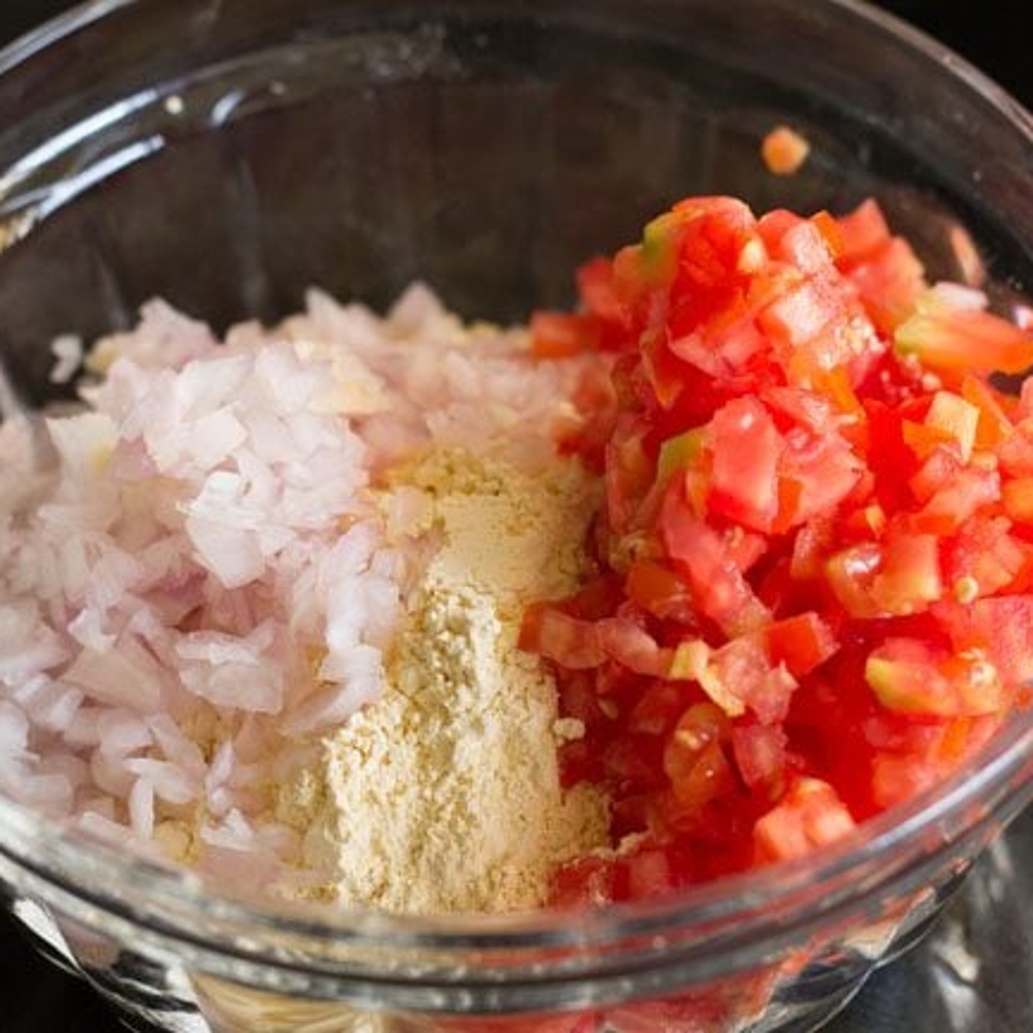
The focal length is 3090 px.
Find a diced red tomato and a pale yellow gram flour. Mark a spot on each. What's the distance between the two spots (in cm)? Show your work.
Diced red tomato: pixel (800, 542), depth ≈ 37.6 cm
Pale yellow gram flour: pixel (459, 714), depth ≈ 37.9 cm
Gap across the image ≈ 4.7 cm
Depth gap = 37.9 - 37.6 = 0.3 cm
Total distance = √(gap across the image² + depth gap²) = √(4.7² + 0.3²) = 4.7 cm
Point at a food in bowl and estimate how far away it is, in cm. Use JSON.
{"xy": [530, 571], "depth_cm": 39.5}
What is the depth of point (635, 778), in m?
0.382
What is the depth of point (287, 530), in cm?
39.7
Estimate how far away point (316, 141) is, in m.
0.472
